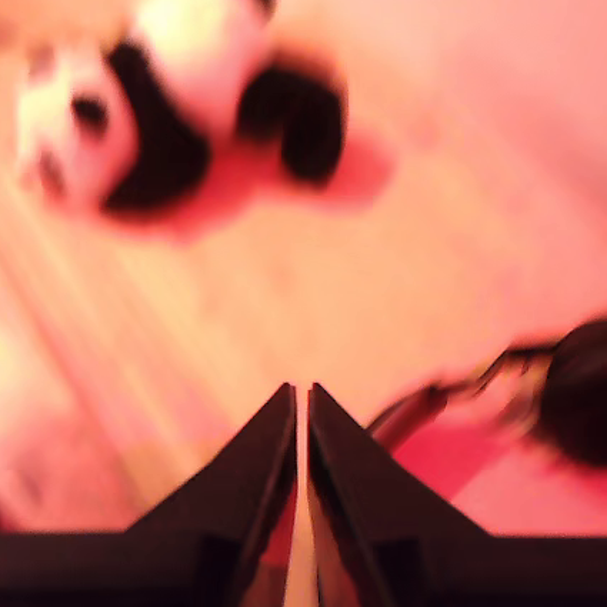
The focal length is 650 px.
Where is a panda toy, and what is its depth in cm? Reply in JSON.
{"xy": [124, 124], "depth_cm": 32.8}
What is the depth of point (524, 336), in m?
0.318
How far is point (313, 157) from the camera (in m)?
0.359
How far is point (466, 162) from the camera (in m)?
0.382
